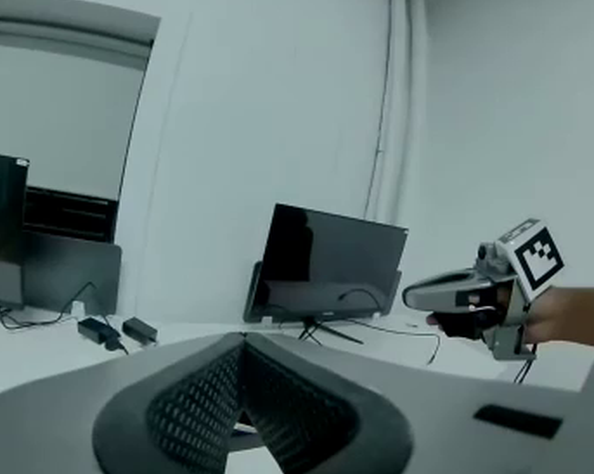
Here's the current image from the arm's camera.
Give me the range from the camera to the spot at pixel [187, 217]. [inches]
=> 33 inches or so.
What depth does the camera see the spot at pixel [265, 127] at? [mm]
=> I'd say 929 millimetres.
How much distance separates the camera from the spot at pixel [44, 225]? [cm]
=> Approximately 69 centimetres.
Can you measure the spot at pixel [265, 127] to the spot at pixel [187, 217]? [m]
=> I'd say 0.45 metres.
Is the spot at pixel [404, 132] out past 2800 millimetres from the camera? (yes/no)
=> No.
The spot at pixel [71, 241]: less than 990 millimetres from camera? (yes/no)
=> Yes.
